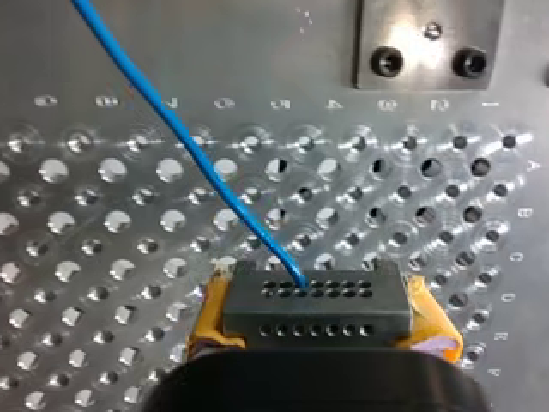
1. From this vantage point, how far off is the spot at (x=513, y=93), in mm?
193 millimeters
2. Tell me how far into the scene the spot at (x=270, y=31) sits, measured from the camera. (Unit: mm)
180 millimeters
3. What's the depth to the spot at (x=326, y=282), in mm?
117 millimeters
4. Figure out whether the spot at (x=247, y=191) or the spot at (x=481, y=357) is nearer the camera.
the spot at (x=247, y=191)
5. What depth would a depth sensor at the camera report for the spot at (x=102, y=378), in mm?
223 millimeters
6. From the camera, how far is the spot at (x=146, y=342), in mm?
218 millimeters
